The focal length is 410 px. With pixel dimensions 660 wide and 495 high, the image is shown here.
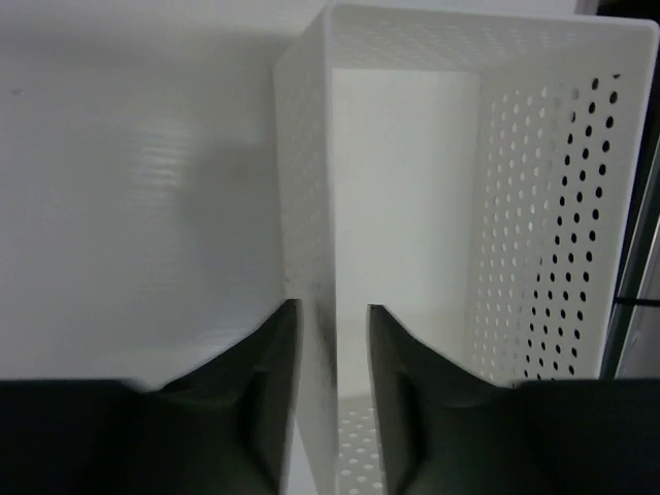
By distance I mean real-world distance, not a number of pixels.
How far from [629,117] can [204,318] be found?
214mm

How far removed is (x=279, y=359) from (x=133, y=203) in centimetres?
14.0

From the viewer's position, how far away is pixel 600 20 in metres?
0.14

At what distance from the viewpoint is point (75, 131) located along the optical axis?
0.18 meters

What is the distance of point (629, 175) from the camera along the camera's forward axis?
0.16 meters

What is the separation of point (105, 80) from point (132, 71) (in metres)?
0.01

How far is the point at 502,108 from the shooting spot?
0.21m

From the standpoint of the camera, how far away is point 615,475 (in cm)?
2.9

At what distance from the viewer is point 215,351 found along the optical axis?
8.90 inches

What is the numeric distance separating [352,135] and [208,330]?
0.13 m

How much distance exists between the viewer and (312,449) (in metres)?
0.17

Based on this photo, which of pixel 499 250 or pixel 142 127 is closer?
pixel 142 127

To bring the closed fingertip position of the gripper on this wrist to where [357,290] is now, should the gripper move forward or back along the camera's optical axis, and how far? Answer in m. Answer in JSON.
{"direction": "forward", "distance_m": 0.090}

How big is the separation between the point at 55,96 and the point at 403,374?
0.624 feet

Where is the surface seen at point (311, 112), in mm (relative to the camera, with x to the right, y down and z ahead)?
(-8, -46, 132)

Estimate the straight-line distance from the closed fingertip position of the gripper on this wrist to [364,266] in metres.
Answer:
0.09

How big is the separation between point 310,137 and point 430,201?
121 mm

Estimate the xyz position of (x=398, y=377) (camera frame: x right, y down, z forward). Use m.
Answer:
(0.012, 0.025, 0.081)

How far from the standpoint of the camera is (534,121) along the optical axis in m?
0.19

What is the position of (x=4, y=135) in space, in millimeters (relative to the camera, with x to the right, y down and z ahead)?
(-144, -51, 174)

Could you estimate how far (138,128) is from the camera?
7.39 inches

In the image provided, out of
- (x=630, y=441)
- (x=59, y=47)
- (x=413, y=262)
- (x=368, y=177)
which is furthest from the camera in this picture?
(x=413, y=262)

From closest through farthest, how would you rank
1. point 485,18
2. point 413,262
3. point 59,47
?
point 485,18 → point 59,47 → point 413,262

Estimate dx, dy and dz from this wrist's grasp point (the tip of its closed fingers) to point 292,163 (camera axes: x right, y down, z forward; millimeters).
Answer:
(-16, -59, 24)

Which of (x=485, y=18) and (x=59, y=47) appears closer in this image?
(x=485, y=18)

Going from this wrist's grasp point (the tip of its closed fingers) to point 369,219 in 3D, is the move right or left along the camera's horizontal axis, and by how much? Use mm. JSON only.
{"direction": "right", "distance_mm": 21}

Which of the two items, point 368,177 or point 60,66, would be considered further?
point 368,177
